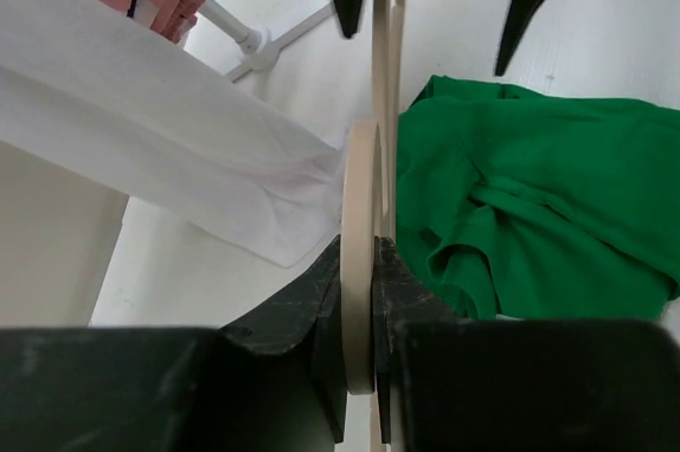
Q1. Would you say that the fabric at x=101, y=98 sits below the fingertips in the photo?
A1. No.

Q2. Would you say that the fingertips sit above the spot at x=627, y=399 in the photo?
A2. Yes.

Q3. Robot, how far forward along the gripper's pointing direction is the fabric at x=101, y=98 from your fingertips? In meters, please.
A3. Around 0.208 m forward.

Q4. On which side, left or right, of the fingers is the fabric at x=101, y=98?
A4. The fabric at x=101, y=98? left.

